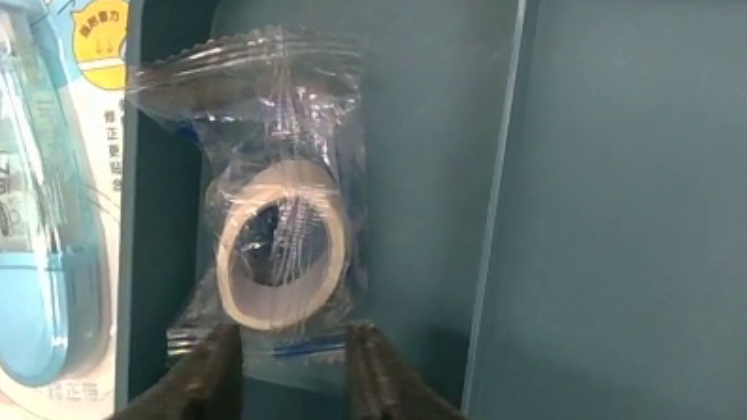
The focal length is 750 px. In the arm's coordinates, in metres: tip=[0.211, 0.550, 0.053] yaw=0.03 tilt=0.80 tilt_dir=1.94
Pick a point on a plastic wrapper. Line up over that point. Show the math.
Plastic wrapper: pixel (268, 98)
Spot straight below the gripper: (307, 330)
Error right in the image ≈ -0.008 m
Error up in the image ≈ 0.048 m
Image right, in the arm's axes = (cos(yaw), sin(yaw)) = (cos(0.03), sin(0.03)) = (1.000, 0.030)
Image up, in the arm's axes = (-sin(yaw), cos(yaw)) = (-0.030, 1.000)
Move = error right * image right + error up * image up = -0.008 * (1.000, 0.030) + 0.048 * (-0.030, 1.000) = (-0.009, 0.048) m
Goal = tip + move = (0.211, 0.550) + (-0.009, 0.048) = (0.202, 0.598) m
Distance to move = sqrt((-0.009)^2 + 0.048^2) = 0.049 m
Already lined up (within 0.02 m)? 0.049 >= 0.02, so no
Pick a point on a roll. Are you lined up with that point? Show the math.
Roll: pixel (268, 309)
Spot straight below the gripper: (307, 330)
Error right in the image ≈ -0.008 m
Error up in the image ≈ 0.004 m
Image right, in the arm's axes = (cos(yaw), sin(yaw)) = (cos(0.03), sin(0.03)) = (1.000, 0.030)
Image up, in the arm's axes = (-sin(yaw), cos(yaw)) = (-0.030, 1.000)
Move = error right * image right + error up * image up = -0.008 * (1.000, 0.030) + 0.004 * (-0.030, 1.000) = (-0.008, 0.004) m
Goal = tip + move = (0.211, 0.550) + (-0.008, 0.004) = (0.203, 0.554) m
Distance to move = sqrt((-0.008)^2 + 0.004^2) = 0.009 m
Lined up (within 0.02 m)? 0.009 < 0.02, so yes
